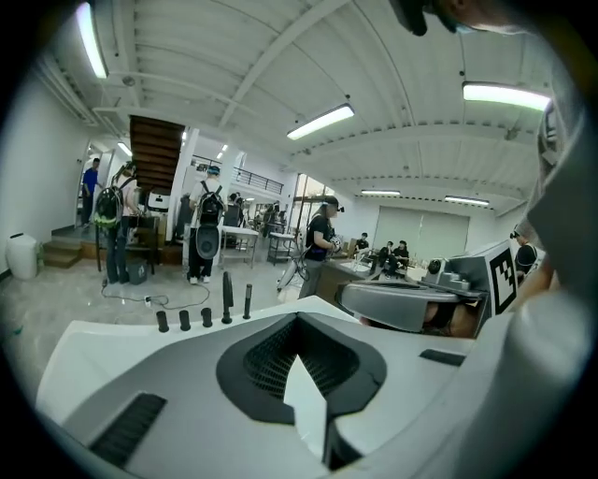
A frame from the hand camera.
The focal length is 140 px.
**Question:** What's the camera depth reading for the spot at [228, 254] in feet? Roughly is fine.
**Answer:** 9 feet

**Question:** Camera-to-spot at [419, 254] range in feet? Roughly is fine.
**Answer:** 13 feet

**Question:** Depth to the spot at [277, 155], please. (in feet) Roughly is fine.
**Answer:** 10 feet

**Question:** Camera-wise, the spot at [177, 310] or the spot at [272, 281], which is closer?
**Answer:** the spot at [177, 310]

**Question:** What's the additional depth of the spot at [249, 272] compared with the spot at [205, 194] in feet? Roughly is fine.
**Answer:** 4 feet

